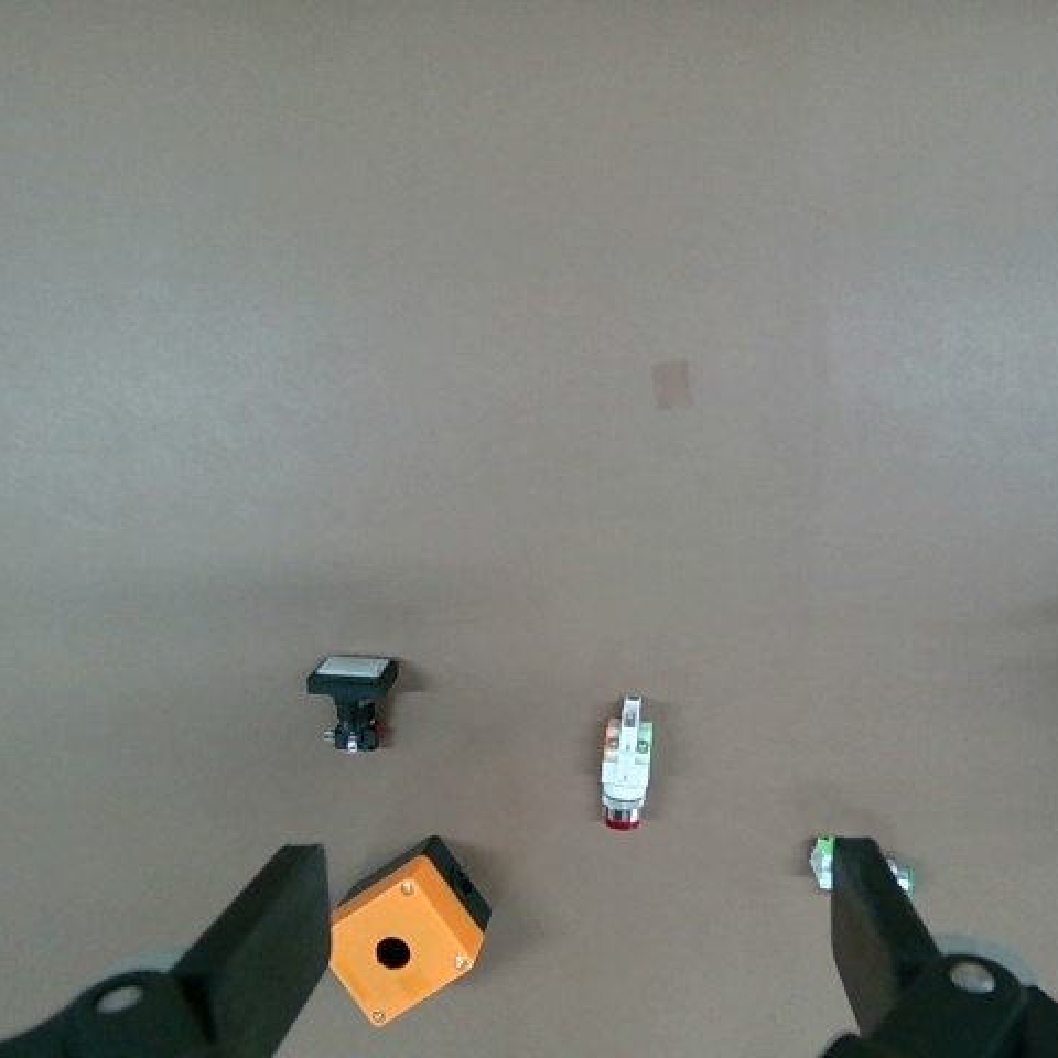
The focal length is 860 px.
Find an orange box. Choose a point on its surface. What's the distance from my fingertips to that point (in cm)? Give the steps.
Where the fingertips would meet: at (585, 861), depth ≈ 16.4 cm
Orange box: at (408, 926), depth ≈ 52.5 cm
Forward = object depth - fingertip depth = 52.5 - 16.4 = 36.1 cm
Right of the fingertips ≈ -13.2 cm
Down from the fingertips ≈ 17.8 cm
Total distance = √(forward² + right² + down²) = √(36.1² + (-13.2)² + 17.8²) = 42.4 cm
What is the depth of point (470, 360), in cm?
55.3
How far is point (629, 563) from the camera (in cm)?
56.5
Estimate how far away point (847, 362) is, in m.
0.55
